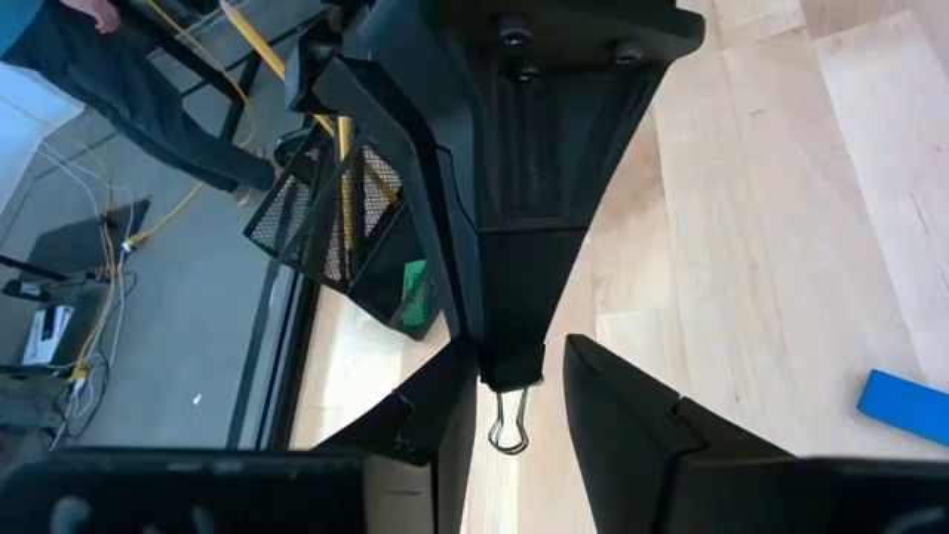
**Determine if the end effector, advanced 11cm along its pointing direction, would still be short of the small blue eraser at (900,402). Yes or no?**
No

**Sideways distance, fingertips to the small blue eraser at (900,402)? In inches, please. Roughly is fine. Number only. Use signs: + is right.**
7

